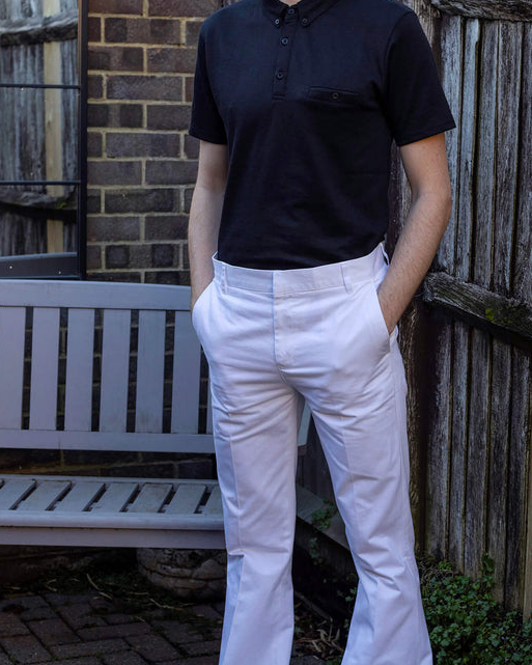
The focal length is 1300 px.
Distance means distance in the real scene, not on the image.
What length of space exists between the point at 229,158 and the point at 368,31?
461 millimetres

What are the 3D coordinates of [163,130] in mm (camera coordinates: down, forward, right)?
(-798, 5122, -405)

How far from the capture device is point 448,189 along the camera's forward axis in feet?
9.94

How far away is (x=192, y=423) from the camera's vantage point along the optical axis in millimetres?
4556

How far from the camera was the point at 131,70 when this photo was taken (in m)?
5.07

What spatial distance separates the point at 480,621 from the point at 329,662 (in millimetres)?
812

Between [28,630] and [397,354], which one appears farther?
[28,630]

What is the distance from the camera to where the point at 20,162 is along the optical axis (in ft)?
16.5

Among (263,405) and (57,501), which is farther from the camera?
(57,501)

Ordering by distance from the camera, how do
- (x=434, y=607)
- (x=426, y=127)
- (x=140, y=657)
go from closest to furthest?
(x=426, y=127)
(x=434, y=607)
(x=140, y=657)

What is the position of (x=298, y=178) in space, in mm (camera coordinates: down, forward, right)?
(-352, 2972, 74)

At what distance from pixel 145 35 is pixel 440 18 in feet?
5.70

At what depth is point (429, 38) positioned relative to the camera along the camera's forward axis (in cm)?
367

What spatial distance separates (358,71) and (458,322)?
3.27ft

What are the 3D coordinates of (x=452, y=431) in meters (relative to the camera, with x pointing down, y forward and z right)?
(0.29, 3.74, 0.54)

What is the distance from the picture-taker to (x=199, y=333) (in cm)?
324

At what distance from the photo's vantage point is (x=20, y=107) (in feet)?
16.5

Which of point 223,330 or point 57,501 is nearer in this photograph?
point 223,330

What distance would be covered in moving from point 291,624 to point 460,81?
1524 millimetres

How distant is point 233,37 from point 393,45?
1.32ft

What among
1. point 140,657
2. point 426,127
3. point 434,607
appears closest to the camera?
point 426,127

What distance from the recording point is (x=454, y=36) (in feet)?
11.7

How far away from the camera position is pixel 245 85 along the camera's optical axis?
9.84 ft
